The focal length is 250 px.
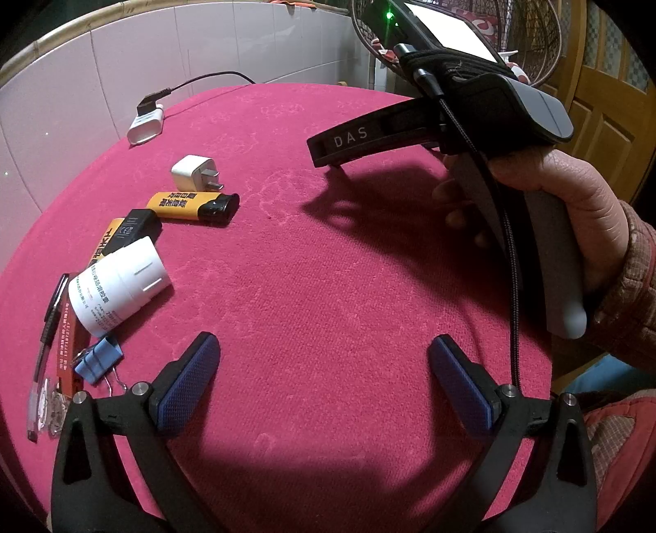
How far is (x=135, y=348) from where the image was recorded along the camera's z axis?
0.107 m

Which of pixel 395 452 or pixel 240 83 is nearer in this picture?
pixel 395 452

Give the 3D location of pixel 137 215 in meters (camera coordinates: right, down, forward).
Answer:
(-0.131, -0.037, 0.139)

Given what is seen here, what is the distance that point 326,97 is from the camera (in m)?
0.303

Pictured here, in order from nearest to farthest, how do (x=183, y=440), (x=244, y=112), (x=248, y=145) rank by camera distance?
(x=183, y=440)
(x=248, y=145)
(x=244, y=112)

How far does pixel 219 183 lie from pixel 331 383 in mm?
171

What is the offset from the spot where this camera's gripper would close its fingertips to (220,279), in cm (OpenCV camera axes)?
(-5.8, -2.8, 0.3)

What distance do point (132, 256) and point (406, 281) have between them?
14.7 centimetres

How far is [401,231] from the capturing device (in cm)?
15.3

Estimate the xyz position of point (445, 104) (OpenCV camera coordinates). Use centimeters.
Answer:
(5.0, -6.8, 8.0)

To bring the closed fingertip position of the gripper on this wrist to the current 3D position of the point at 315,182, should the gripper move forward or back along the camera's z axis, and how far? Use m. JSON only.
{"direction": "forward", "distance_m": 0.051}

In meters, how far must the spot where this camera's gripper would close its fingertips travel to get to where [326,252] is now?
0.046

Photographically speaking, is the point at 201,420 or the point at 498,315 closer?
the point at 201,420

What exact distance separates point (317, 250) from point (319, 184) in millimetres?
62

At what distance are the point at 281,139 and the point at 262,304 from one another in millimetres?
178

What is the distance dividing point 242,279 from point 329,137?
9.2 cm

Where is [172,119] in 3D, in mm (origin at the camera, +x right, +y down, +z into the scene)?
(-249, -244, 306)

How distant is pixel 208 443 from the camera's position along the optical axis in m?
0.084

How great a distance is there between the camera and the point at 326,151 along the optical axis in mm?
133

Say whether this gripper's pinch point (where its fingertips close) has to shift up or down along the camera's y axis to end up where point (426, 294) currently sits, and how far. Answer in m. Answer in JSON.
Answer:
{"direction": "up", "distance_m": 0.021}

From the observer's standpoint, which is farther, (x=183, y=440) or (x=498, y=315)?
(x=498, y=315)

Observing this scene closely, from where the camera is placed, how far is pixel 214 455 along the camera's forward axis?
0.264 feet

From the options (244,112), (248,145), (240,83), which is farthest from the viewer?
(240,83)

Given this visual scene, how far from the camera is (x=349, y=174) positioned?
0.187 meters

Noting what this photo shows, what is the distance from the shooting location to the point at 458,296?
12.7 centimetres

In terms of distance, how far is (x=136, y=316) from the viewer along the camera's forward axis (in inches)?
4.65

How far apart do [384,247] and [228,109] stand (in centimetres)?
32.1
